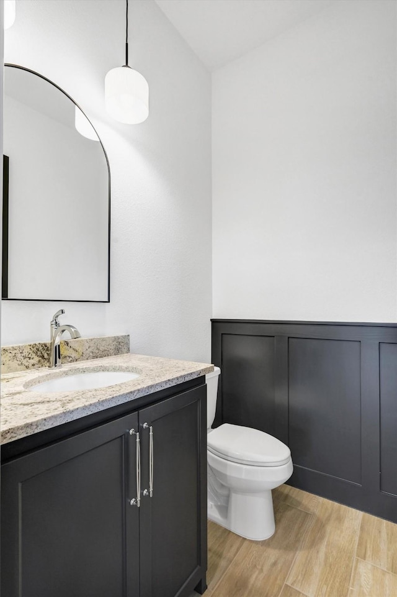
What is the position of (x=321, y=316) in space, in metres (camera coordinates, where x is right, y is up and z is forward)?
(0.75, -0.11, 1.88)

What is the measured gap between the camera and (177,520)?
108cm

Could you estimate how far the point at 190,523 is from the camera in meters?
1.15

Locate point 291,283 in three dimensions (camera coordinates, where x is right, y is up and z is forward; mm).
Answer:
(604, 96, 1991)

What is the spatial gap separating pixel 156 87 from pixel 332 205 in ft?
4.14

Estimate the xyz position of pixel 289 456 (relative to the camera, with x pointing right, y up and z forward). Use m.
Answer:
(0.45, -0.77, 1.51)

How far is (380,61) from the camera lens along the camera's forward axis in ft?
5.62

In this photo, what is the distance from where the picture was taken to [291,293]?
199 cm

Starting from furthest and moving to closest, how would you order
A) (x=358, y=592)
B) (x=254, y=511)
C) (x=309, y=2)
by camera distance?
(x=309, y=2)
(x=254, y=511)
(x=358, y=592)

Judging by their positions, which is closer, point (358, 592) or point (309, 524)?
point (358, 592)

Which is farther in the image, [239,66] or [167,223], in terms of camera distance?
[239,66]

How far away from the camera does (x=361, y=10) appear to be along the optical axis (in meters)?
1.76

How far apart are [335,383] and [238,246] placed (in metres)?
1.09

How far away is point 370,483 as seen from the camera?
5.63 feet

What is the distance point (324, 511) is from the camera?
173cm

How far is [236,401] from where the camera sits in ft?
7.20

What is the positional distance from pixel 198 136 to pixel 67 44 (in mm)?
1040

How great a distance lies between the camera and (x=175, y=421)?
106 cm

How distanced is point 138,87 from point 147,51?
1.87 ft

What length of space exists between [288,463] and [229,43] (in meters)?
2.62

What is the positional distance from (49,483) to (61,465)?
0.04 m

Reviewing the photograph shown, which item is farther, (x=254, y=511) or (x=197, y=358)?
(x=197, y=358)

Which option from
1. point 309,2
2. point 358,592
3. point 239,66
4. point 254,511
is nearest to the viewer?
point 358,592
